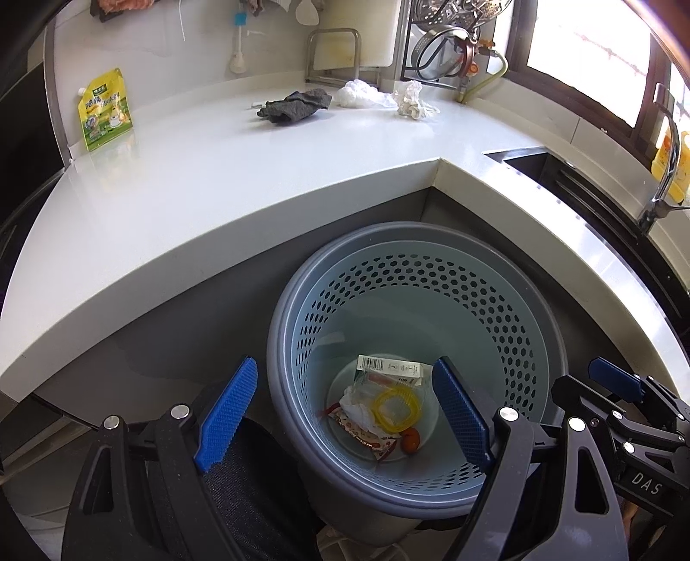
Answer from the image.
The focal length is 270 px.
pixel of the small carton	[390, 367]
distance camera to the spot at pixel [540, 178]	48.2 centimetres.
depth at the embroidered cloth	Can't see any embroidered cloth.
